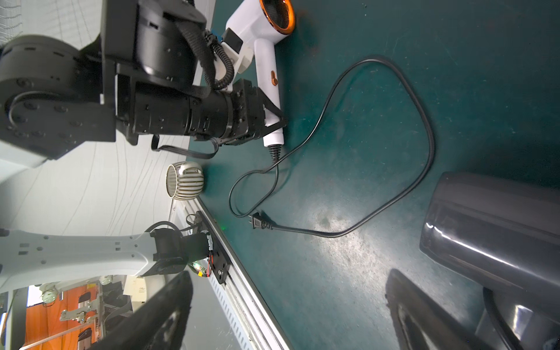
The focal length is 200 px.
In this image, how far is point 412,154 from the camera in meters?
0.216

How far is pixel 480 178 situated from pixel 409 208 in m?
0.077

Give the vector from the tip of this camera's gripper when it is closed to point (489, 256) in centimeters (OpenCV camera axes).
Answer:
(13.8, 0.5, 3.9)

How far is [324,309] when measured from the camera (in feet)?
0.932

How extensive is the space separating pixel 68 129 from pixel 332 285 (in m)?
0.323

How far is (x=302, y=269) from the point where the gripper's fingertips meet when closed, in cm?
24.0

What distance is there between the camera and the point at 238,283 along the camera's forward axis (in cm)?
43.6

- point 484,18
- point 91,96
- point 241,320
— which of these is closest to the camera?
point 91,96

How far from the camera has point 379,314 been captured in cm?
23.4

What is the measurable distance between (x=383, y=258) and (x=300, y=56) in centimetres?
30.7

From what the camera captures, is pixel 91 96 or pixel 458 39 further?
pixel 458 39

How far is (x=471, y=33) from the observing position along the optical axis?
18.6cm

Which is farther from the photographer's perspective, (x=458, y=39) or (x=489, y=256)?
(x=458, y=39)

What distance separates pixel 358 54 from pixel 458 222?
0.708 ft

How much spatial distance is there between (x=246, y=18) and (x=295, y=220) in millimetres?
296

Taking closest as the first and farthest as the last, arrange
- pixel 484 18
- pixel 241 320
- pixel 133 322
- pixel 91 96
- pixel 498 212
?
pixel 133 322
pixel 498 212
pixel 91 96
pixel 484 18
pixel 241 320

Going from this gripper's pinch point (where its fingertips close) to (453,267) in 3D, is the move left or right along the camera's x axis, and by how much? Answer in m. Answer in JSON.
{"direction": "right", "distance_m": 0.129}

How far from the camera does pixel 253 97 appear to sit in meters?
0.240

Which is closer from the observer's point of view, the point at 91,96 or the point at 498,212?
the point at 498,212

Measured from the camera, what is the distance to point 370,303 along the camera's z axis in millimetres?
241

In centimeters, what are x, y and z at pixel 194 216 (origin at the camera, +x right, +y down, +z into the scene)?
(-28.1, 13.0, 59.7)

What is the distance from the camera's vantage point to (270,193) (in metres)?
0.371

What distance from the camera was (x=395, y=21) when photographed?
232 mm

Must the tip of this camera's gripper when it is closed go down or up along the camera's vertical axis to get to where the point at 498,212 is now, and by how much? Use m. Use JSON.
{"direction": "up", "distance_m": 0.024}

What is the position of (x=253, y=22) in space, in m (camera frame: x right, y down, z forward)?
(-0.049, -0.200, 0.287)

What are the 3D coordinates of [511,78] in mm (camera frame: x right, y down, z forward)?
(192, -74, 168)

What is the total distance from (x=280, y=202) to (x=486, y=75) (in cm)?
29.3
